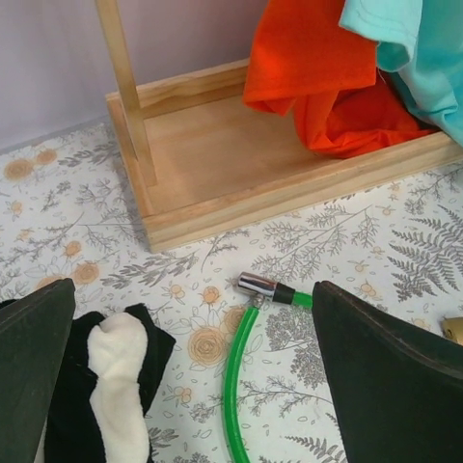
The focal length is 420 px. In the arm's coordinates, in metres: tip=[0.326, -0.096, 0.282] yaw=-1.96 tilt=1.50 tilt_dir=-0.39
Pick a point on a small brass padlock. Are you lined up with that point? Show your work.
Small brass padlock: at (460, 328)
Where the gripper would land if lowered straight down: (215, 434)
Offset right in the picture ≈ 0.239 m
Offset up in the picture ≈ 0.087 m
Picture right, in the arm's axes = (cos(yaw), sin(yaw)) = (cos(-1.96), sin(-1.96)) = (-0.379, -0.925)
Picture up, in the arm's axes = (-sin(yaw), cos(yaw)) = (0.925, -0.379)
Move = offset right × picture right + offset up × picture up = 0.239 × (-0.379, -0.925) + 0.087 × (0.925, -0.379) = (-0.010, -0.254) m
New position = tip + move = (0.326, -0.096) + (-0.010, -0.254) = (0.316, -0.350) m
Distance to move = √((-0.010)² + (-0.254)²) = 0.254 m
Lined up (within 0.02 m)? 0.254 ≥ 0.02, so no
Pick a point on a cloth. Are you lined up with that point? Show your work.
Cloth: at (313, 62)
Where the gripper would land if lowered straight down: (215, 434)
Offset right in the picture ≈ 0.079 m
Offset up in the picture ≈ 0.192 m
Picture right, in the arm's axes = (cos(yaw), sin(yaw)) = (cos(-1.96), sin(-1.96)) = (-0.379, -0.925)
Picture up, in the arm's axes = (-sin(yaw), cos(yaw)) = (0.925, -0.379)
Move = offset right × picture right + offset up × picture up = 0.079 × (-0.379, -0.925) + 0.192 × (0.925, -0.379) = (0.148, -0.146) m
New position = tip + move = (0.326, -0.096) + (0.148, -0.146) = (0.474, -0.242) m
Distance to move = √(0.148² + (-0.146)²) = 0.208 m
Lined up (within 0.02 m)? 0.208 ≥ 0.02, so no
